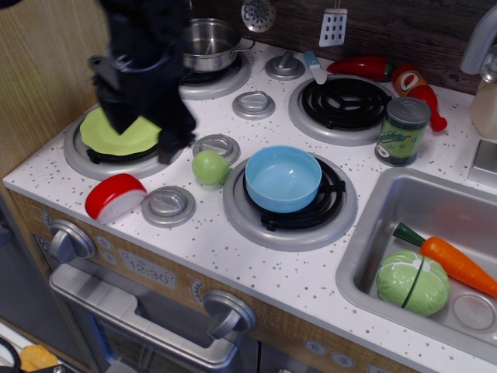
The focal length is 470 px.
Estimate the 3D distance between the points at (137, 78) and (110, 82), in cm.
4.4
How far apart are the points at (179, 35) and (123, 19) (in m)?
0.043
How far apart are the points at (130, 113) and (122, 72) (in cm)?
8.7
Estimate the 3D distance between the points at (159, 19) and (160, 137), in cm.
10.8
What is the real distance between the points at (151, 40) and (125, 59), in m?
0.024
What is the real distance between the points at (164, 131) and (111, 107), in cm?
5.9
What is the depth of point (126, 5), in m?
0.294
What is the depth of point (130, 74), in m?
0.333
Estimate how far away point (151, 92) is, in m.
0.346
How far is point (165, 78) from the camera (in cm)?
35.3
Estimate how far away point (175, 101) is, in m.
0.362
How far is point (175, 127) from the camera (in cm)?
36.4
